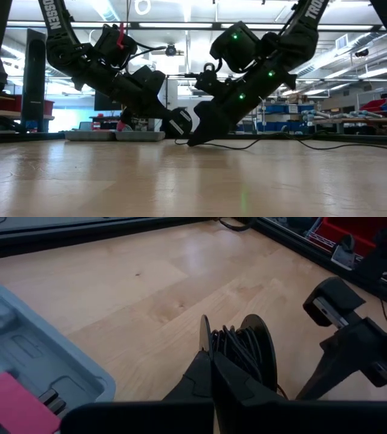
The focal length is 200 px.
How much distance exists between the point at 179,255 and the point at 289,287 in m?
0.204

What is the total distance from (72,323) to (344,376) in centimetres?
23.8

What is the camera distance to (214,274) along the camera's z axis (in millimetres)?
302

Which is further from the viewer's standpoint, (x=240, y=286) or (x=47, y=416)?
(x=240, y=286)

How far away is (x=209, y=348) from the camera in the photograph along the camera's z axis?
0.103m

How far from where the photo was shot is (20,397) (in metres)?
0.108

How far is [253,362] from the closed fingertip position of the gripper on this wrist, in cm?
2.6

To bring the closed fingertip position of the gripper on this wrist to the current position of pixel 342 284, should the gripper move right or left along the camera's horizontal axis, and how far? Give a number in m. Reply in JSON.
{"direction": "right", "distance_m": 0.119}

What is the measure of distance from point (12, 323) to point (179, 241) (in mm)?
272

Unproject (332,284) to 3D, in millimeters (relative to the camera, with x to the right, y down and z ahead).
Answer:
(121, -38, 170)

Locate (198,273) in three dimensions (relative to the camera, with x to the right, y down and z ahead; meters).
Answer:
(0.006, -0.080, 0.292)

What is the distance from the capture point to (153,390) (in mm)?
153

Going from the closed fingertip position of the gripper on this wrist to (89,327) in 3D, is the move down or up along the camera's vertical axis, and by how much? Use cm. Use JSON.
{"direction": "up", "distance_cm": 1.9}

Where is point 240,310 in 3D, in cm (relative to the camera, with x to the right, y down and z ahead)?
(6.0, -2.2, 25.9)

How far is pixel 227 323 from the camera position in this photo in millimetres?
233

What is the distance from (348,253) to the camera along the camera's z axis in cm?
51.8

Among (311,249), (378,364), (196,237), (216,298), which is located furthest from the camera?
(311,249)

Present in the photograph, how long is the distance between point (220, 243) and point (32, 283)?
318 millimetres

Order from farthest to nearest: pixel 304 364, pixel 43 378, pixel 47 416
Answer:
pixel 304 364, pixel 43 378, pixel 47 416

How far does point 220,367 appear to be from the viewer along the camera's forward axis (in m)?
0.085

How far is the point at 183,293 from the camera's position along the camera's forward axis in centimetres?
24.9

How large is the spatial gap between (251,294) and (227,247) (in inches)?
5.83

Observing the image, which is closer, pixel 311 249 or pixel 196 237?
pixel 196 237

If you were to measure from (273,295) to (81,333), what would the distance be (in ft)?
0.888

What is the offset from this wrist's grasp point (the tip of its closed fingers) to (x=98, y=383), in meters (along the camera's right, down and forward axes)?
(-0.071, 0.016, 0.013)

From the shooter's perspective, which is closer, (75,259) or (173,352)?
(173,352)

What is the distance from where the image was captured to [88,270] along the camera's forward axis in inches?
8.93
